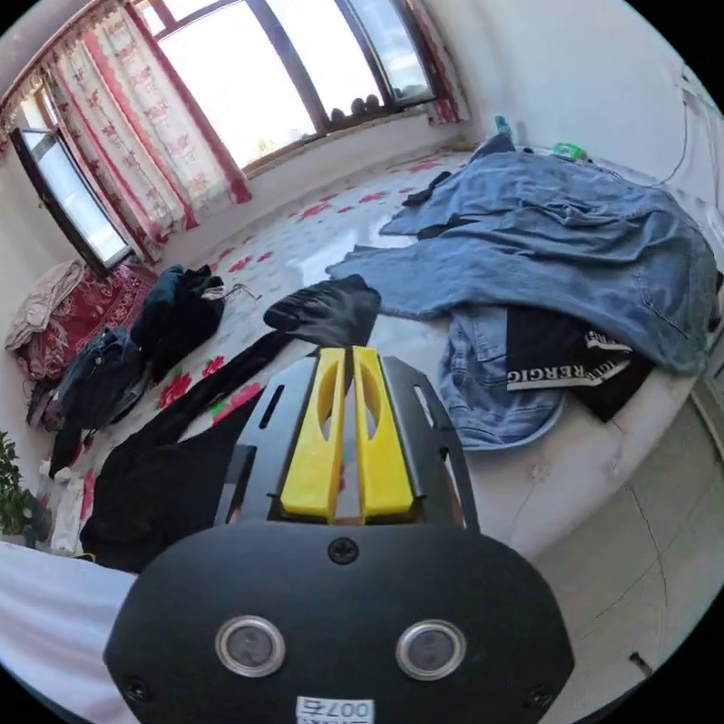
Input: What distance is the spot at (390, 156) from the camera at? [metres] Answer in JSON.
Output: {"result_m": 1.649}
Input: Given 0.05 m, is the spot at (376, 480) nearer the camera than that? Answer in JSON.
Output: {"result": false}
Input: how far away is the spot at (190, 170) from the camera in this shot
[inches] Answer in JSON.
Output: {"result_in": 50.0}
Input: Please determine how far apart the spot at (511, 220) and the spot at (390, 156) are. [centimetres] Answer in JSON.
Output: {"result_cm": 179.3}
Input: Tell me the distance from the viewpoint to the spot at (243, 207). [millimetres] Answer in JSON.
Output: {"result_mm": 1650}
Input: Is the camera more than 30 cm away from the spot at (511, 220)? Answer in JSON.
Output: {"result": true}
